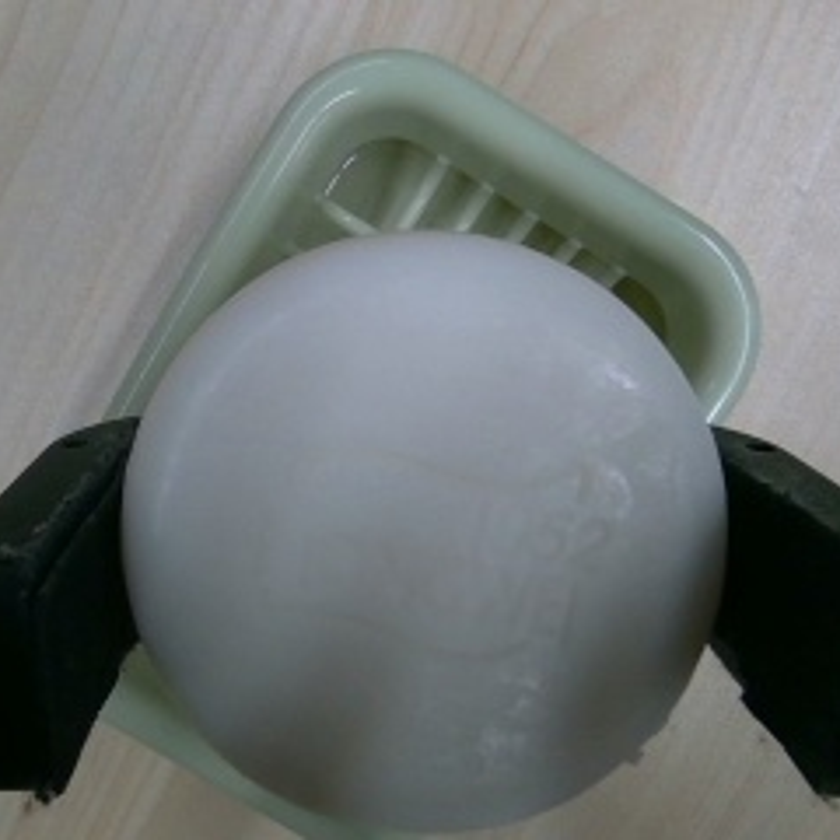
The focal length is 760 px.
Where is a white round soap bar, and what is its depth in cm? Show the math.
Pixel: (425, 502)
Edges: (124, 532), (722, 532)
Apparent size = 722 - 124 = 598 px
Real size ~ 6.1 cm
Depth = focal length * real size / apparent size = 760 * 6.1 / 598 = 7.8 cm
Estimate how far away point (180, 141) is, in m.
0.150
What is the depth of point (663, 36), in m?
0.143
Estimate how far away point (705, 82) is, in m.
0.143
